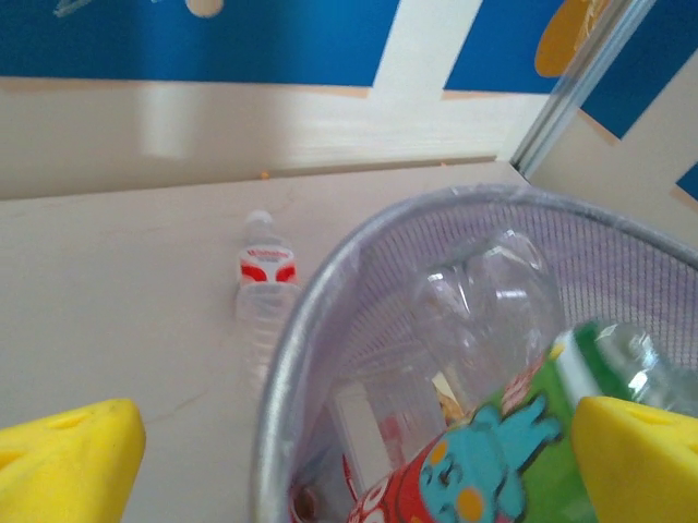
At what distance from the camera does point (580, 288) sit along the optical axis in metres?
0.241

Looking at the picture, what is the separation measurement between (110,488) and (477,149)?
800 mm

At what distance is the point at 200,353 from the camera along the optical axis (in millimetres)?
405

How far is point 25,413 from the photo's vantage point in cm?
33.3

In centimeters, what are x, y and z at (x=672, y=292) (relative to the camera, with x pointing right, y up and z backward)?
(17.3, -1.7, -22.8)

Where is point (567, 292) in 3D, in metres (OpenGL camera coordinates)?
(0.125, -0.018, -0.244)

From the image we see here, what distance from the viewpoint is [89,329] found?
0.390m

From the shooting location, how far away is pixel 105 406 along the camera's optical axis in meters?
0.086

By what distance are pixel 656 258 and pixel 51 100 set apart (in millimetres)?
529

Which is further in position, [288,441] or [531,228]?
[531,228]

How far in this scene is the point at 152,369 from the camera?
1.252 feet

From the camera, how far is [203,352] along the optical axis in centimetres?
40.6

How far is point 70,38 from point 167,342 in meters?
0.298

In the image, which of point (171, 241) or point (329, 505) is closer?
point (329, 505)

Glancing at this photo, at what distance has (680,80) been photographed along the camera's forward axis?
0.623 meters

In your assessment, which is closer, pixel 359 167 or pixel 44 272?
pixel 44 272

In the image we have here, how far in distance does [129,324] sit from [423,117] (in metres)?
0.506

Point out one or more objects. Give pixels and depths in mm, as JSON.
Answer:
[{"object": "desk", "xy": [109, 283], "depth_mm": 427}]
